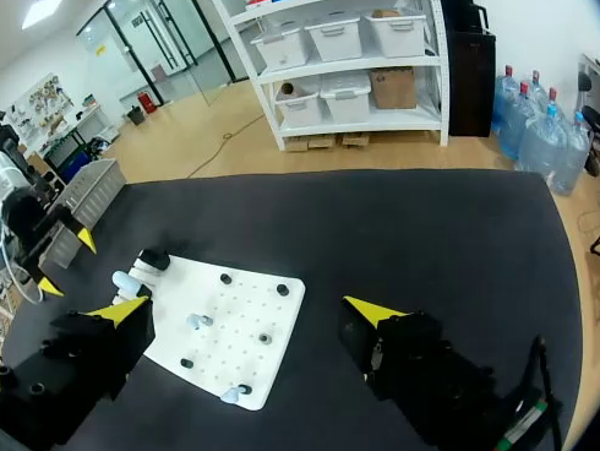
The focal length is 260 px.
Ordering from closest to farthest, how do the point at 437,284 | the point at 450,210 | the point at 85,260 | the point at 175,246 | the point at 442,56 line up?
the point at 437,284
the point at 450,210
the point at 175,246
the point at 85,260
the point at 442,56

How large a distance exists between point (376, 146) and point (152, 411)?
5.520 ft

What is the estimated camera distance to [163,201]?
48.7 centimetres

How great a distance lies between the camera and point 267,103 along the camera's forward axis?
5.012 feet

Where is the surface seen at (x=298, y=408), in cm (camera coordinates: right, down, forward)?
(0.7, 18.1, 21.0)

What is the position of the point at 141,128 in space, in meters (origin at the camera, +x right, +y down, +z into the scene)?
(-2.368, -1.488, 3.201)

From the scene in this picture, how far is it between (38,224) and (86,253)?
22.7 cm

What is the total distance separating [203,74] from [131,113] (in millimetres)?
1470

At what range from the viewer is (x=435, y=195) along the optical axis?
32.7 cm

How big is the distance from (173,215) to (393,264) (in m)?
0.39

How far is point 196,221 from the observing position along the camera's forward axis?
1.372ft

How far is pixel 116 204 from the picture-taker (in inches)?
21.46

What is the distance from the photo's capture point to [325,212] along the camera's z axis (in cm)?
36.0

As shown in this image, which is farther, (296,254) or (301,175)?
(301,175)

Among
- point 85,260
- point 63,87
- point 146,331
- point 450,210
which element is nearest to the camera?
point 146,331

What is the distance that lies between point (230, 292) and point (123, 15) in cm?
442.1

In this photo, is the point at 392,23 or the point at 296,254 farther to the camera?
the point at 392,23

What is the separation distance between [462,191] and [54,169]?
3.96 meters

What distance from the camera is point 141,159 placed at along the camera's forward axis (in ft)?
7.97

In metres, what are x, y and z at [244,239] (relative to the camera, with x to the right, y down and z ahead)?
(-0.080, 0.021, 0.367)

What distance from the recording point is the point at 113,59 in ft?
8.99

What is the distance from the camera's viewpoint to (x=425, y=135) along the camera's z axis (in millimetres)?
1523

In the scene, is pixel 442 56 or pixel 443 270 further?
pixel 442 56
